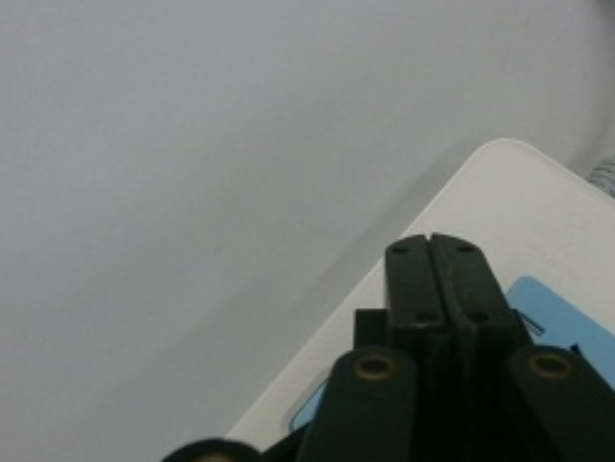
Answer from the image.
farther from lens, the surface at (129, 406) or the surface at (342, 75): the surface at (342, 75)
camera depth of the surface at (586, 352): 12 centimeters
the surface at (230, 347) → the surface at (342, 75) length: 11 centimeters
